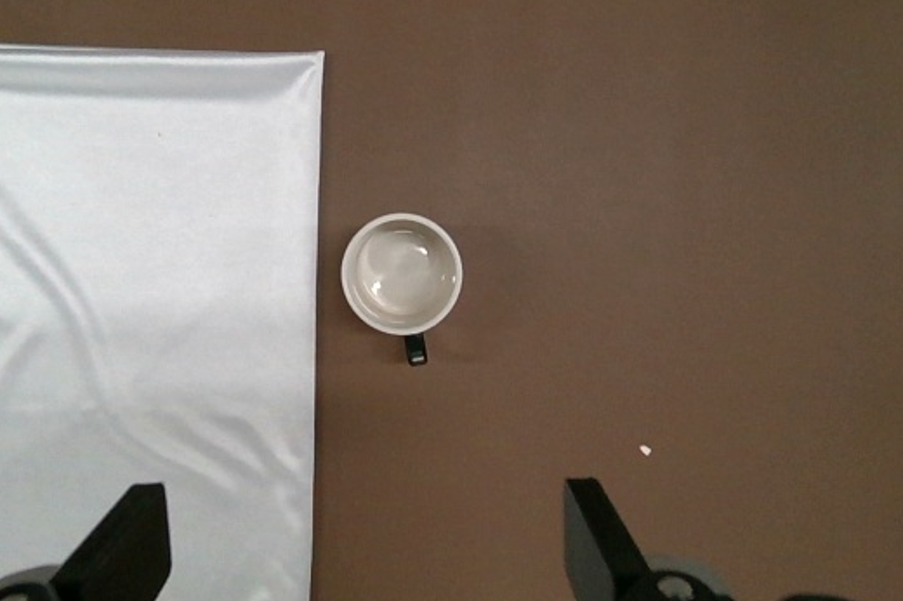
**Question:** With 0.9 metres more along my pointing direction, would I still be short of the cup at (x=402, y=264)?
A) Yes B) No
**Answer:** B) No

